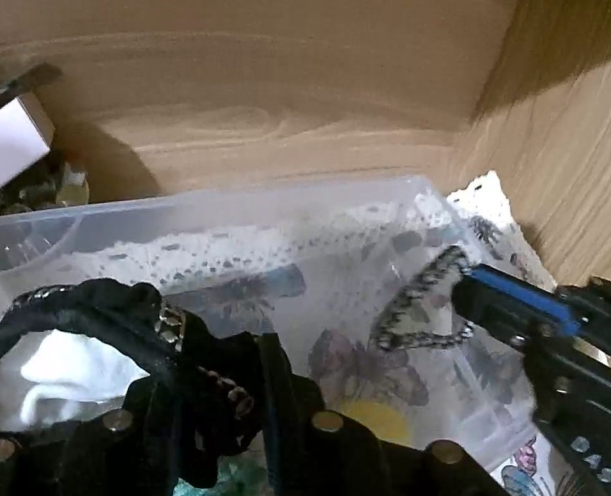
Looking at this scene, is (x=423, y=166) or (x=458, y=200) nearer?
(x=458, y=200)

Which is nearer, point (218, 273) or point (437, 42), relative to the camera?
point (218, 273)

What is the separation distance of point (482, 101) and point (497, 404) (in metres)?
0.331

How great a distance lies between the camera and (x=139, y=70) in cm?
22.1

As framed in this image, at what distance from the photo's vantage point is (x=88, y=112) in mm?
222

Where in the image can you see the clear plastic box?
[202,212]

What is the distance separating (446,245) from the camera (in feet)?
0.755

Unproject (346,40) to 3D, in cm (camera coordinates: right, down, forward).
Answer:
(3.9, -16.3, 28.3)

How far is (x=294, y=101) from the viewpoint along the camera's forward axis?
0.304 metres

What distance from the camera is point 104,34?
0.191 metres

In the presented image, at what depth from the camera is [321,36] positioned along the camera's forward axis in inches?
10.61

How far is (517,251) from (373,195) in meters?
0.210

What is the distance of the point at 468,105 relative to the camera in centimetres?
40.9

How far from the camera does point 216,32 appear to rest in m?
0.230

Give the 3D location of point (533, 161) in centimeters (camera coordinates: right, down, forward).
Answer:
(25.0, -9.0, 36.6)

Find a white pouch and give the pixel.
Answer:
[61, 378]

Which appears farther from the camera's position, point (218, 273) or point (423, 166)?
point (423, 166)

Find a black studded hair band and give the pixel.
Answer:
(103,333)

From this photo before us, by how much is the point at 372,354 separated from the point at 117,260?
15.9 centimetres

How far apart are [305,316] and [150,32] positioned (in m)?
0.203
